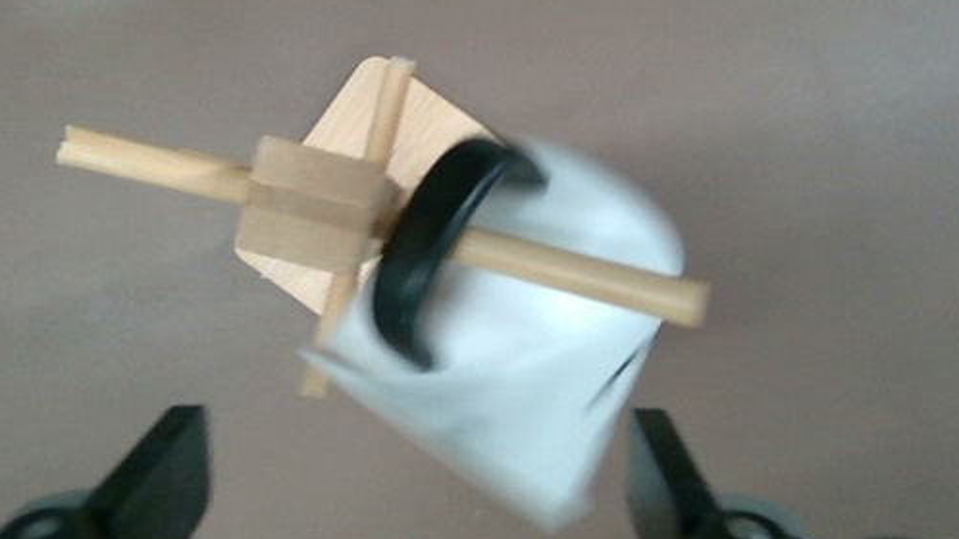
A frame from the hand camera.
how far forward along the tool axis is the cup at 520,374 relative to the finger tips
Tell me briefly.

Still 4.4 cm.

Does the cup at 520,374 appear on the left or right relative to the tool tip? Tell me briefly.

Right, no doubt.

